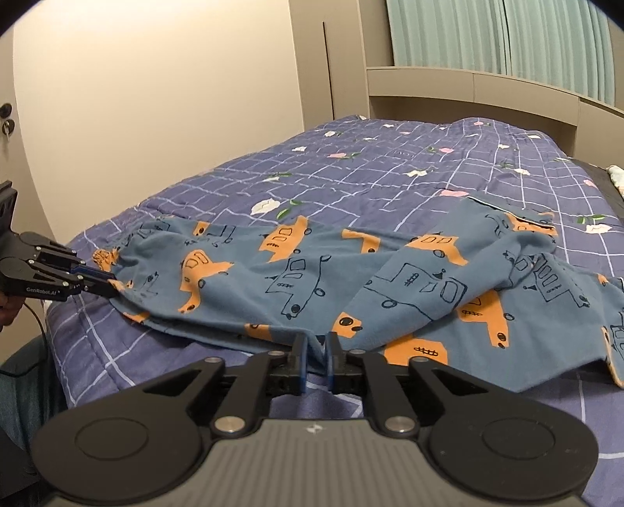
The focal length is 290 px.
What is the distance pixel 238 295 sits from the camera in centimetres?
22.1

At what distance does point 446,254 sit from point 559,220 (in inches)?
10.56

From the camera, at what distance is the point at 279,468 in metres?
0.043

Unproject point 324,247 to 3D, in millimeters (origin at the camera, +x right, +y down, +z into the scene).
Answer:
(9, -25, 301)

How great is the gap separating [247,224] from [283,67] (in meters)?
1.897

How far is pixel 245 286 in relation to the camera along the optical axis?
23.6cm

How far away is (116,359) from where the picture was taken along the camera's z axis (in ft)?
0.666

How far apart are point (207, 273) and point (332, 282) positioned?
0.367 ft

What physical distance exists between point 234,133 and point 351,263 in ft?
5.478

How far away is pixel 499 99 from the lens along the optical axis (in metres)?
1.201

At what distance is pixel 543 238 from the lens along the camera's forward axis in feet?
0.774

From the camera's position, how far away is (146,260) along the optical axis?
31.1 cm

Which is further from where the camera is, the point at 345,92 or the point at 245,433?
the point at 345,92

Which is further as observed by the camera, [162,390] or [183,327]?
[183,327]

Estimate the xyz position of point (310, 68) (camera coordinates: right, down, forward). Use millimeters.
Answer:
(-40, -1475, 1729)

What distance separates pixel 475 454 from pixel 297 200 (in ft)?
1.399

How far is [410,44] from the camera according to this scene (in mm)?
1610

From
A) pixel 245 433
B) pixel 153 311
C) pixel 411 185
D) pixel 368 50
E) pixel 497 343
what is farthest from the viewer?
pixel 368 50

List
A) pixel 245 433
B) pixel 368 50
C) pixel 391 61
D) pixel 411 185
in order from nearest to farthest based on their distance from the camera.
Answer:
pixel 245 433
pixel 411 185
pixel 368 50
pixel 391 61

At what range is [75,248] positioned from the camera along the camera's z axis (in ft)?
1.356

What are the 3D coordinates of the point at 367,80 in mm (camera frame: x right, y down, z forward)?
(343, -1267, 1598)

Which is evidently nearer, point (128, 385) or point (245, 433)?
point (245, 433)

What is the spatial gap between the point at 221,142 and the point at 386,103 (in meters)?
1.139
